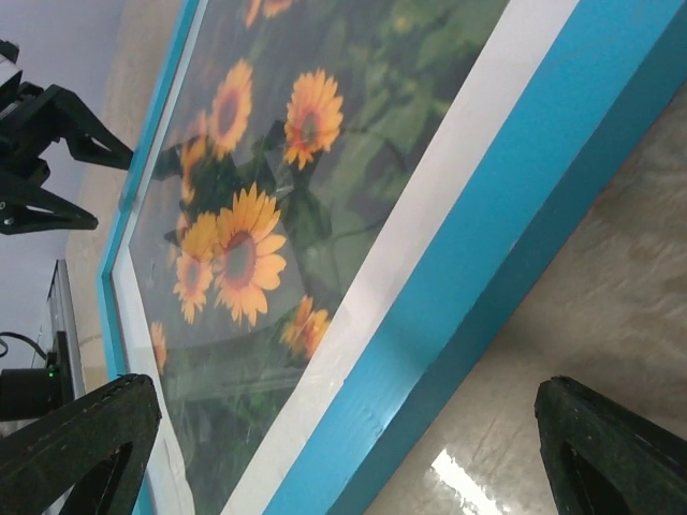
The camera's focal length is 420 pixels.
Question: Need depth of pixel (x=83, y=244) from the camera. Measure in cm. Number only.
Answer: 57.2

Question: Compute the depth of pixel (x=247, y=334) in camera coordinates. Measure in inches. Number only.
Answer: 7.8

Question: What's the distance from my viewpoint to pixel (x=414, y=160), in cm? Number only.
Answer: 13.3

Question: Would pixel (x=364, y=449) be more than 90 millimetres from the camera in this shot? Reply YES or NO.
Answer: YES

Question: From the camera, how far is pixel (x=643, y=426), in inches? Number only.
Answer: 2.6

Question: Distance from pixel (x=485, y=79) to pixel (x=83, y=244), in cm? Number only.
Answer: 60.5

